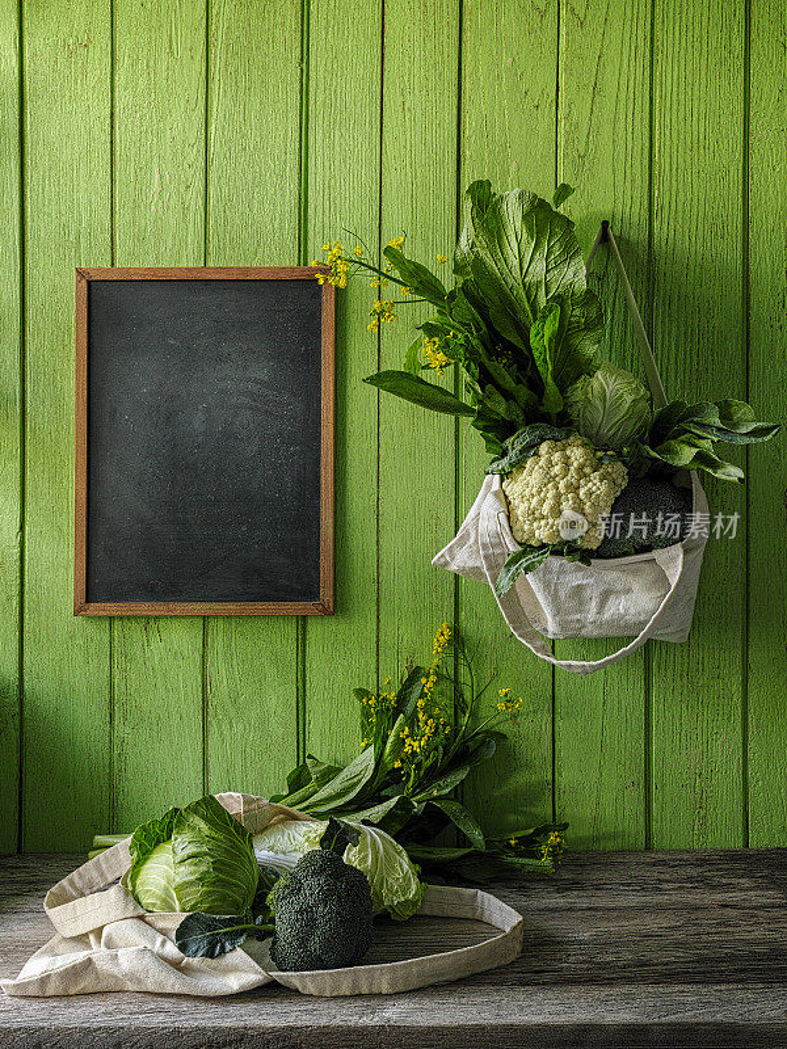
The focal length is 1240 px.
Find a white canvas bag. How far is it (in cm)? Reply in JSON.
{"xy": [579, 585], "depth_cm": 146.2}
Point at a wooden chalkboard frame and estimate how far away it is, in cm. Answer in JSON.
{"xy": [81, 439], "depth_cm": 163.3}
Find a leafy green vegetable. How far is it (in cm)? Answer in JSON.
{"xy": [517, 256], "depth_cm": 141.7}
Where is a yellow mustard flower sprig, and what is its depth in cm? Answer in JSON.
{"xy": [363, 261], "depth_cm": 164.1}
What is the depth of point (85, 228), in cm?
164.8
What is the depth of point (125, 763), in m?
1.649
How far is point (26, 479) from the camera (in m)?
1.654
